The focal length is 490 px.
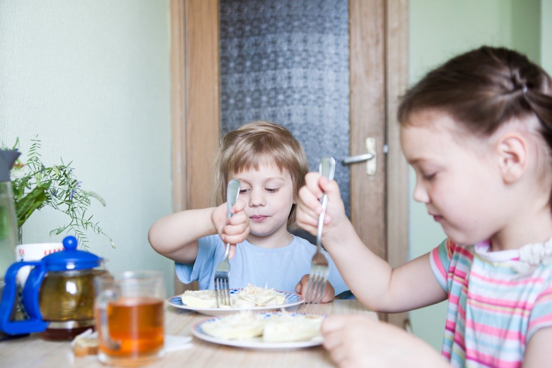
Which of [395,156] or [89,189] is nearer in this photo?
[89,189]

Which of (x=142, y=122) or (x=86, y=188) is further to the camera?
(x=142, y=122)

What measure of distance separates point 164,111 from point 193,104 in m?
0.18

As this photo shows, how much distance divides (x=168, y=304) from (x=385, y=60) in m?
1.77

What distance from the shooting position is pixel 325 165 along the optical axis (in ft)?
2.81

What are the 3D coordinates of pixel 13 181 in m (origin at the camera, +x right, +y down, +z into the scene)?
(-0.46, 0.00, 0.87)

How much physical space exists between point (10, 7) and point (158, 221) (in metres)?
0.60

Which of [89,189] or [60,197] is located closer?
[60,197]

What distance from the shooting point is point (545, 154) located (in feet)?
2.41

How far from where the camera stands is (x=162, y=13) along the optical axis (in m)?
2.33

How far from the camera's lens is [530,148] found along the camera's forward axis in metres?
0.72

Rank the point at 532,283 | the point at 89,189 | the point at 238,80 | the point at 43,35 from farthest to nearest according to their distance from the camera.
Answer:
the point at 238,80
the point at 89,189
the point at 43,35
the point at 532,283

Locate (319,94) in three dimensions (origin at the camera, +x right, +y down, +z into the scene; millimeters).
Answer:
(212, -431, 2381)

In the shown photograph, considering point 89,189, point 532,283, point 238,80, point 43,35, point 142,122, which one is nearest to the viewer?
point 532,283

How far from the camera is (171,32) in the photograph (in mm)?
2424

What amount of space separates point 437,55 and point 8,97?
182cm

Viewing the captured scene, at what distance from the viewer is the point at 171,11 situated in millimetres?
2432

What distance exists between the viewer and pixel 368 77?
234cm

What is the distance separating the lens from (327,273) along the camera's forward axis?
84cm

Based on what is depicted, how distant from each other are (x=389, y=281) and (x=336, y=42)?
165cm

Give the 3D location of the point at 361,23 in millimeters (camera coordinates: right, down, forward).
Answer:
(410, -765, 2348)

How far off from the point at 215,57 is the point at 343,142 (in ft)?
2.49

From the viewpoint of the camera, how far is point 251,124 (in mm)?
1656
